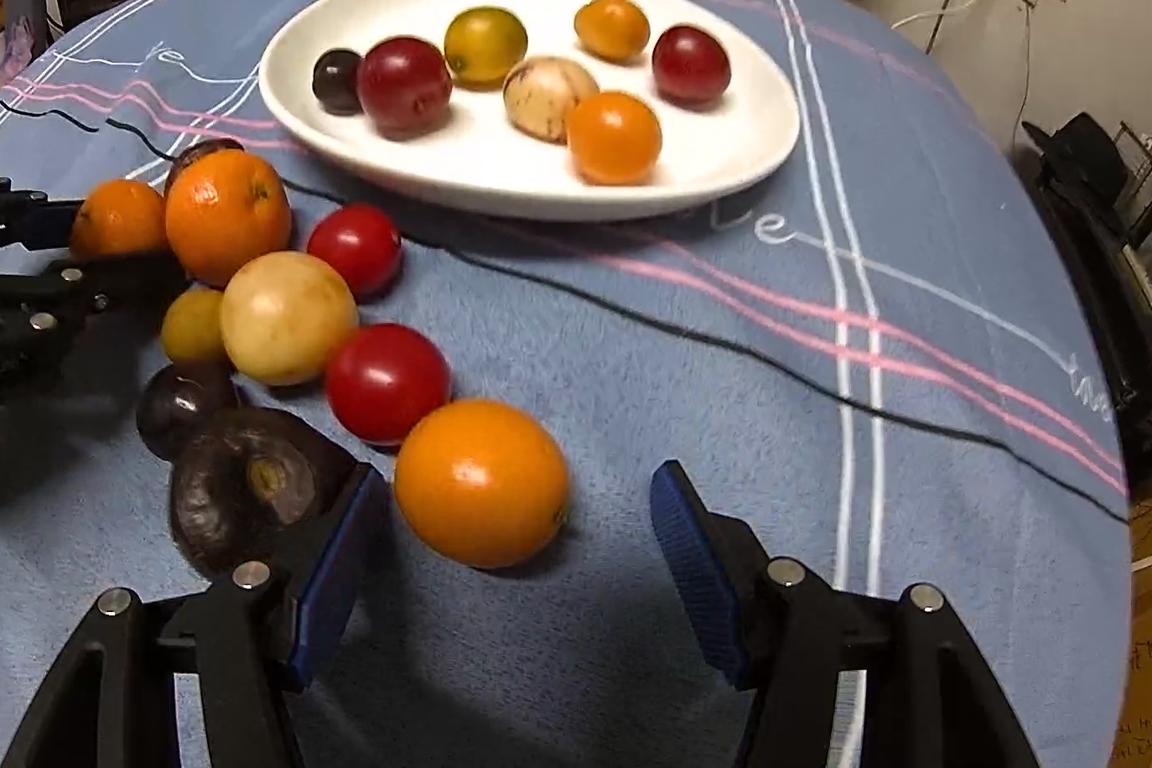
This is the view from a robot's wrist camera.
lens-to-small orange fruit at (x=479, y=475) distance ... 3.9 inches.
further back: the white plate or the large orange fruit at (x=227, y=210) ... The white plate.
3D dist the dark fruit at (x=404, y=82) to the small orange fruit at (x=479, y=475) ... 6.0 inches.
